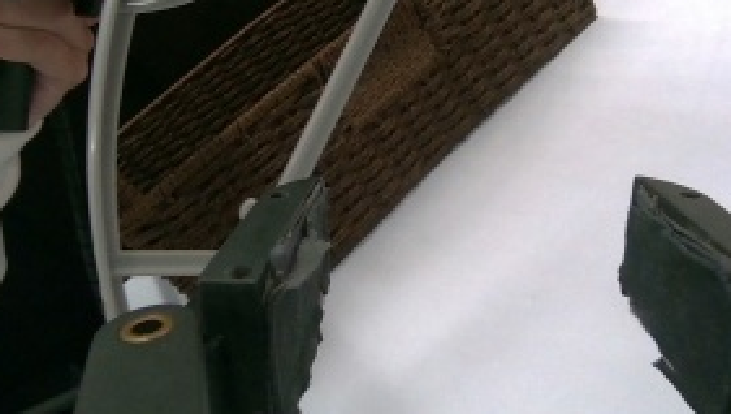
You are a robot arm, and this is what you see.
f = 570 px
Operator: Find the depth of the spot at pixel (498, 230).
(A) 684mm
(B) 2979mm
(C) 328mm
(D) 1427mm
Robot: (C) 328mm
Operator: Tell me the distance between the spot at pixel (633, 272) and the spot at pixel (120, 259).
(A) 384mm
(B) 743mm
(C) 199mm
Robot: (C) 199mm
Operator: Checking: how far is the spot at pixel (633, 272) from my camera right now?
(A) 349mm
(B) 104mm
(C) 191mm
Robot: (B) 104mm
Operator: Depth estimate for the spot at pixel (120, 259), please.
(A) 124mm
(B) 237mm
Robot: (B) 237mm
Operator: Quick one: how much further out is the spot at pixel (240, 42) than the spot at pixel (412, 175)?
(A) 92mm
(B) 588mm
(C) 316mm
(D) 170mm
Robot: (D) 170mm
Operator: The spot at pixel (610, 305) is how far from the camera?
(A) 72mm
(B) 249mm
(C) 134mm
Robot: (B) 249mm
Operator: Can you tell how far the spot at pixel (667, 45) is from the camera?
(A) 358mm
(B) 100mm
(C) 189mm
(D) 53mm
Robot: (A) 358mm
